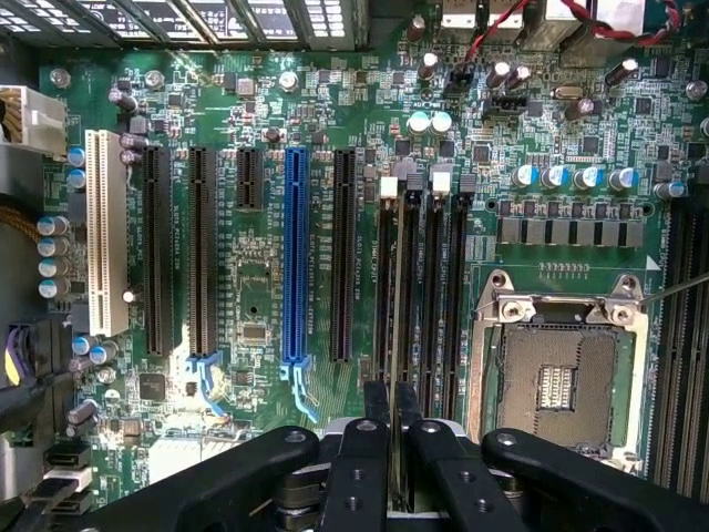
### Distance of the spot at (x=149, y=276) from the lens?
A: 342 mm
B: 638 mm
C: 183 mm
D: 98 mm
C: 183 mm

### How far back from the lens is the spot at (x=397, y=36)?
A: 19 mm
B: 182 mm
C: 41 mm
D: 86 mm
B: 182 mm

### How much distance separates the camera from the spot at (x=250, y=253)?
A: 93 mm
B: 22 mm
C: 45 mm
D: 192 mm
D: 192 mm

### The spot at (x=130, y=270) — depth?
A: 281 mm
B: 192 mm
B: 192 mm

